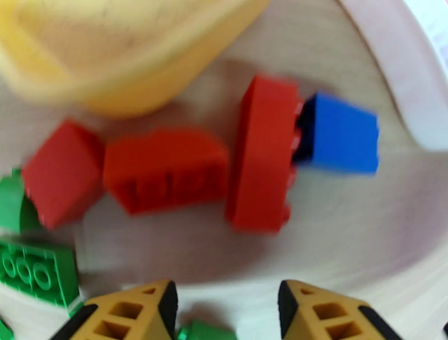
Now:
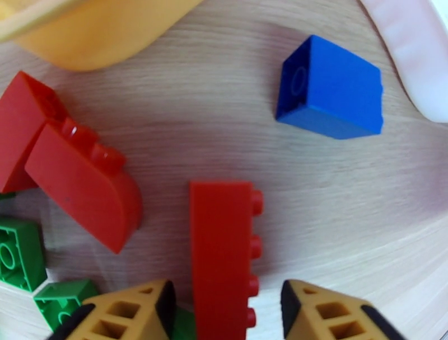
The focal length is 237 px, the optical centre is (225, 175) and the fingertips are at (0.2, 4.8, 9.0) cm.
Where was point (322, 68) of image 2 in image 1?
[326, 124]
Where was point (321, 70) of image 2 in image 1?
[325, 126]
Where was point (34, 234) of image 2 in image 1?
[69, 257]
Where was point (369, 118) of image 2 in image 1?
[365, 162]
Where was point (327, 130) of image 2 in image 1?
[330, 173]
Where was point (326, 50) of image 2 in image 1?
[329, 107]
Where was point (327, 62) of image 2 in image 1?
[330, 118]
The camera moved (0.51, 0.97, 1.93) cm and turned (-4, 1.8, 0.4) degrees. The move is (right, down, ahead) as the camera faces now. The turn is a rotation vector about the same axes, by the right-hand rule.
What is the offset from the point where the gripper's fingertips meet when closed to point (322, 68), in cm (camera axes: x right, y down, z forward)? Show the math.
In image 1: (326, 124)
Lens distortion: too large to triangulate
Estimated depth ≈ 7.4 cm
Right of the camera ≈ 3.5 cm
Down from the camera ≈ -3.9 cm
Offset = (right, down, depth) − fingertips = (3.5, -3.9, 7.4) − (0.2, 4.8, 9.0) = (3.3, -8.7, -1.6) cm
Between the fingers? no
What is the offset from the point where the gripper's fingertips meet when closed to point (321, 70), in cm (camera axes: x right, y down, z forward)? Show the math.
In image 1: (325, 126)
Lens distortion: too large to triangulate
Estimated depth ≈ 7.4 cm
Right of the camera ≈ 3.5 cm
Down from the camera ≈ -3.8 cm
Offset = (right, down, depth) − fingertips = (3.5, -3.8, 7.4) − (0.2, 4.8, 9.0) = (3.3, -8.6, -1.6) cm
Between the fingers? no
